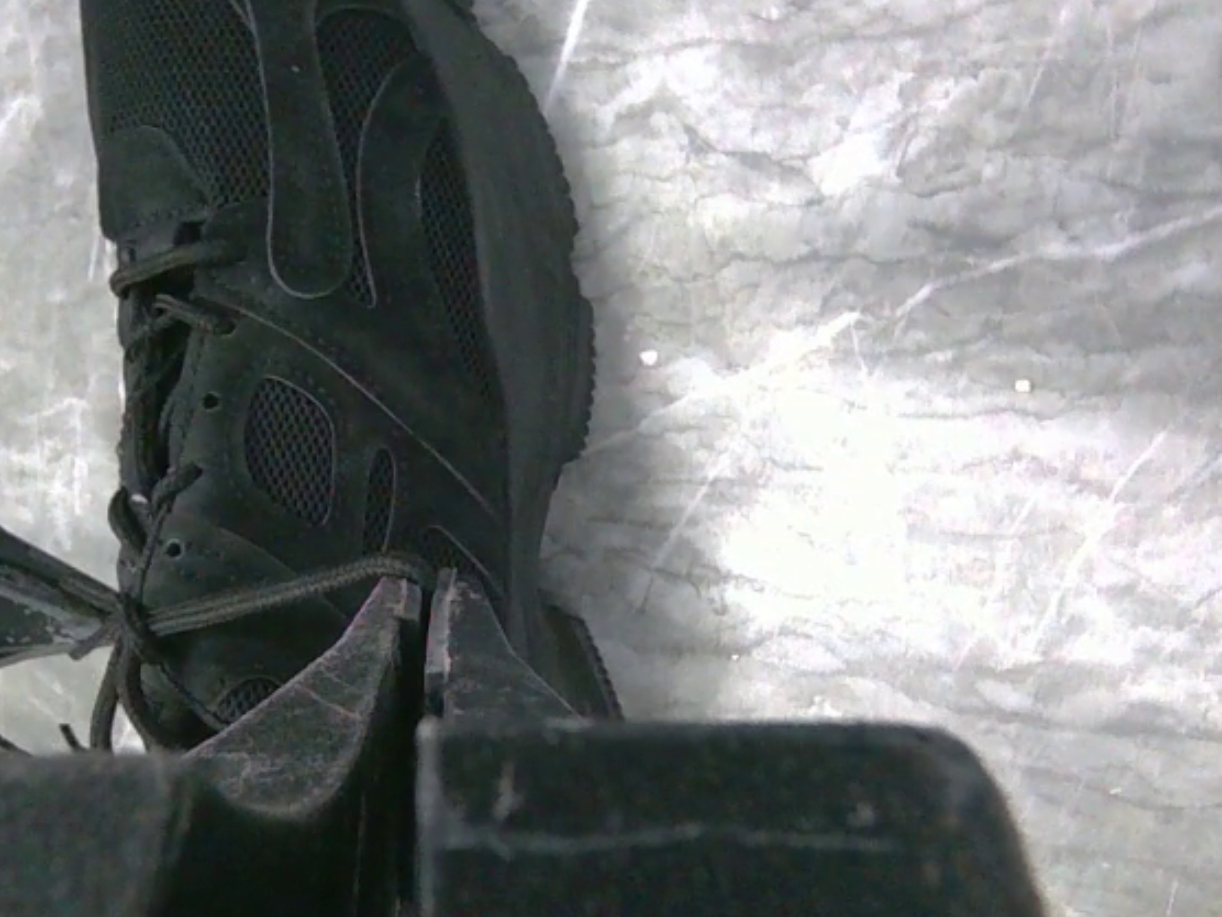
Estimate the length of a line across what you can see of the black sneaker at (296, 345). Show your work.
Physical size ≈ 10.3 cm
Edge pixels: (127, 348), (590, 341)
Size in pixels = sqrt((590 - 127)^2 + (348 - 341)^2) = 463 px
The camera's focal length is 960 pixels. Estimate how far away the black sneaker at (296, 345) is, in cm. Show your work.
Depth = focal length * physical size / size in pixels = 960 * 10.3 / 463 = 21.4 cm
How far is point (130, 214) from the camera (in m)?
0.204
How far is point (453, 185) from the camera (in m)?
0.201
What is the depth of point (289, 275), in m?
0.193
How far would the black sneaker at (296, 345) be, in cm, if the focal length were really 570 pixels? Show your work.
Depth = focal length * physical size / size in pixels = 570 * 10.3 / 463 = 12.7 cm
